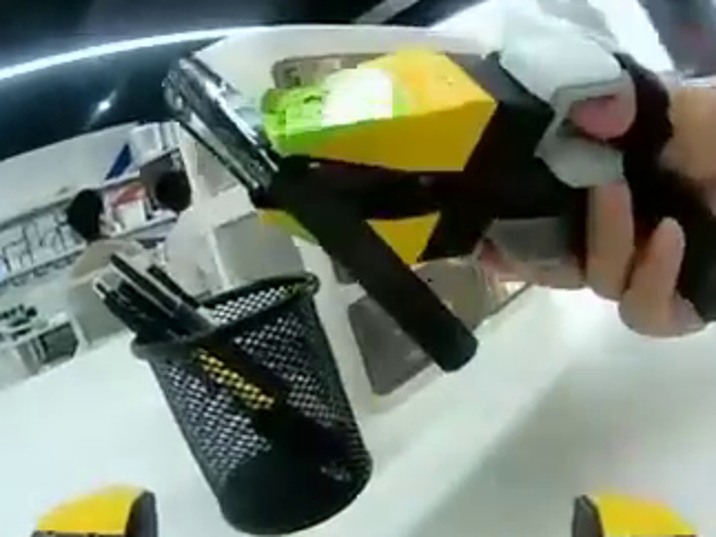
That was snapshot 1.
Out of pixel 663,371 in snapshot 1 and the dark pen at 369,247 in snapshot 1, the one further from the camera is pixel 663,371 in snapshot 1.
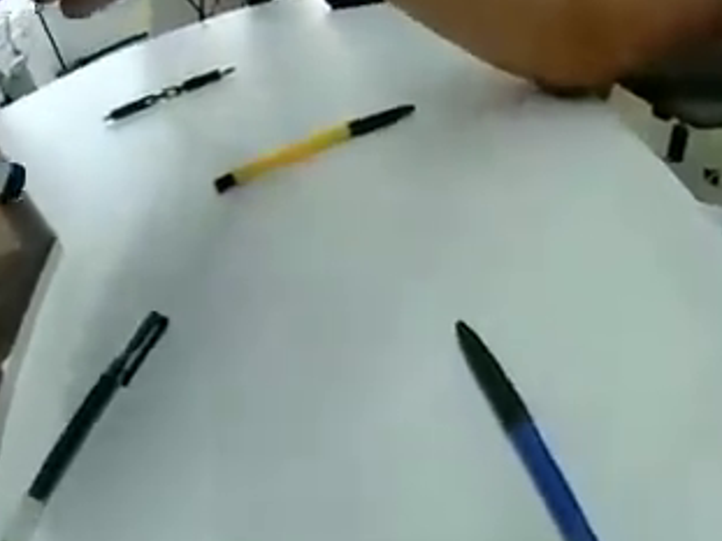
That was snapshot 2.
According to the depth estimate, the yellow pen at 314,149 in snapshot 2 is 31.5 centimetres from the camera.
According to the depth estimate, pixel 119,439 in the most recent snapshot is 18.6 centimetres from the camera.
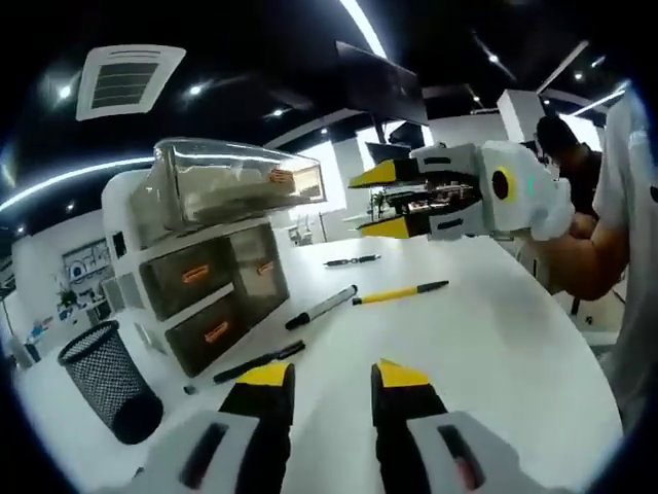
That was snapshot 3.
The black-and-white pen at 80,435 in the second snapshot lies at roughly 18.6 centimetres from the camera.
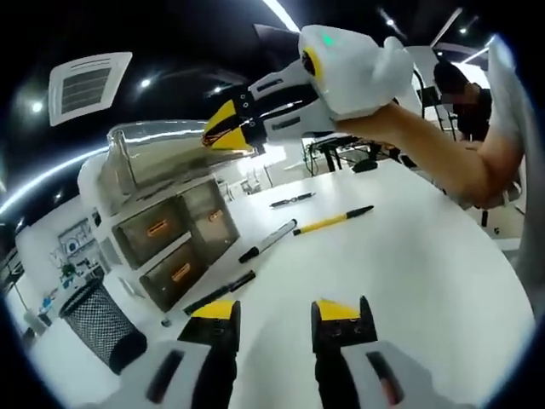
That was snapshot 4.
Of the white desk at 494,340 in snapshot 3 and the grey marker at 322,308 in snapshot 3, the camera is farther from the grey marker.
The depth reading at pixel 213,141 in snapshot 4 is 17.2 centimetres.
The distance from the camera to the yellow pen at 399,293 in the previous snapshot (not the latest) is 29.2 centimetres.
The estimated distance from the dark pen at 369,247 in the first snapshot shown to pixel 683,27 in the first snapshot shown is 107.2 centimetres.
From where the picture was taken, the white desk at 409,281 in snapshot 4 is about 11.6 centimetres away.
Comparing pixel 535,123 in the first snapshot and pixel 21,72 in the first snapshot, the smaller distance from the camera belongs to pixel 535,123 in the first snapshot.
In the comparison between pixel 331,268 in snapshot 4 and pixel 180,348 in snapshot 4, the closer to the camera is pixel 180,348 in snapshot 4.
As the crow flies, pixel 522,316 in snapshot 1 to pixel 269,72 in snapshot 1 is 24.9 centimetres.
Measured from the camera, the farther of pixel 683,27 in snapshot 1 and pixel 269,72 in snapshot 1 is pixel 683,27 in snapshot 1.
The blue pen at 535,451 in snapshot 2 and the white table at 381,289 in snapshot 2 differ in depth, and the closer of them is the blue pen.
